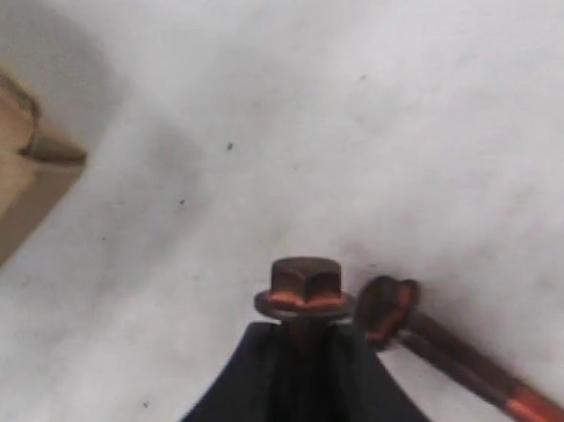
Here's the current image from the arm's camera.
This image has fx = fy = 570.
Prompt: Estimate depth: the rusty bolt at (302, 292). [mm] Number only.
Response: 109

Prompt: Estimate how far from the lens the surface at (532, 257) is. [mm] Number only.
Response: 173

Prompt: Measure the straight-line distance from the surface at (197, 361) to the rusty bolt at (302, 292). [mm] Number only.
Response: 69

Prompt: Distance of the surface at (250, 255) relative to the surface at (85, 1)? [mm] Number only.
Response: 83

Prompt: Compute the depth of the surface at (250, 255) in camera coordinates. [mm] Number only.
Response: 165

